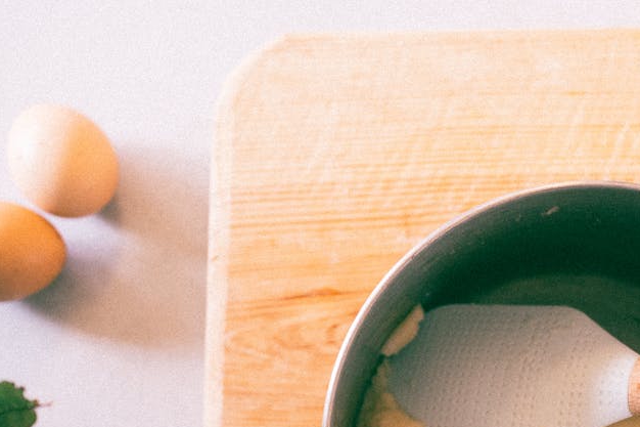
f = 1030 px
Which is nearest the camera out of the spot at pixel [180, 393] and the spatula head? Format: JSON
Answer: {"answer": "spatula head"}
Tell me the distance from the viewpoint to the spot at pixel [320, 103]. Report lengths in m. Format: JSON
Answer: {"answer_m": 0.378}
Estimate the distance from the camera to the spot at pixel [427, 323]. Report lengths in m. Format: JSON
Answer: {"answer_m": 0.355}
